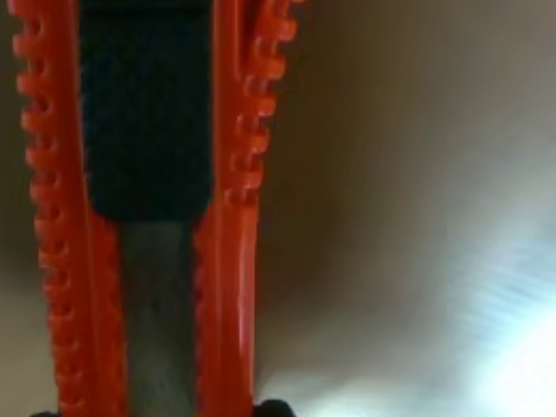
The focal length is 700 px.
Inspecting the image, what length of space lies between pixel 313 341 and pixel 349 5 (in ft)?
0.157

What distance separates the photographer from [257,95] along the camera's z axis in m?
0.077

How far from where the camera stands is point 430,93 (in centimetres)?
9.3

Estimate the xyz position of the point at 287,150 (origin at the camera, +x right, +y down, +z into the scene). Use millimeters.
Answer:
(1, -8, 96)

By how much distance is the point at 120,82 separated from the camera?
6.8cm

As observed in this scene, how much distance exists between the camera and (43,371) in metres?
0.111

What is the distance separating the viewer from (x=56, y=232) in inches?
2.95

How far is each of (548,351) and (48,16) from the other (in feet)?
0.262

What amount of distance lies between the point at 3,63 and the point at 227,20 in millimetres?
41

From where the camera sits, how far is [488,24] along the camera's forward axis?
0.090 m

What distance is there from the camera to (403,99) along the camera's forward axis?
0.306 ft

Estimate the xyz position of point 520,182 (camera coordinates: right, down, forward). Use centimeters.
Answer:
(3.1, -0.3, 9.6)

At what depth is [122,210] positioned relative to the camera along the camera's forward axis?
2.80 inches

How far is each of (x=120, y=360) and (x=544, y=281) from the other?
58mm

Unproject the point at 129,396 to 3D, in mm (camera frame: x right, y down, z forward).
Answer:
(-18, 23, 82)

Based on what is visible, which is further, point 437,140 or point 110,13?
point 437,140

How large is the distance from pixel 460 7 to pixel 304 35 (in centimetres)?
1.9

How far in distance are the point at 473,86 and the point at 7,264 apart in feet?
0.238

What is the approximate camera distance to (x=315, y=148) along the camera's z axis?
96 millimetres
